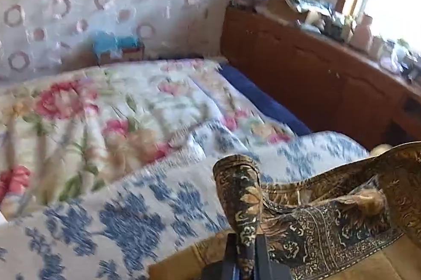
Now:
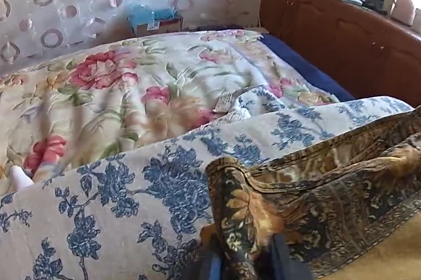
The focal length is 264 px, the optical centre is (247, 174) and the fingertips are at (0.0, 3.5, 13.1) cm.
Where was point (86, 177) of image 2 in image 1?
[51, 219]
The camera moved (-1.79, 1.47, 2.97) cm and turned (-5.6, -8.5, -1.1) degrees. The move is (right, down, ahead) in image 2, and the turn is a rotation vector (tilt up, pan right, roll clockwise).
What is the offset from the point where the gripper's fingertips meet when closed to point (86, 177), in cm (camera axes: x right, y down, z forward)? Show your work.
In image 1: (51, 219)
Lens distortion: too large to triangulate
Depth by eye ≈ 17.2 cm
Right of the camera ≈ -12.1 cm
Down from the camera ≈ 0.2 cm
Offset = (right, down, depth) - fingertips = (-12.1, 0.2, 17.2) - (0.0, 3.5, 13.1) = (-12.1, -3.3, 4.1) cm
Between the fingers? no
